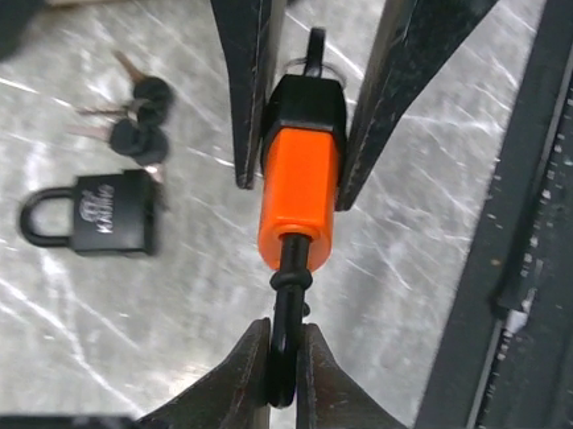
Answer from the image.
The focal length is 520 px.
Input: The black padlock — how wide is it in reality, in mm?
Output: approximately 51 mm
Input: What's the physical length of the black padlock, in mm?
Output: approximately 91 mm
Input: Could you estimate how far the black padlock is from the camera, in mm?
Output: approximately 328 mm
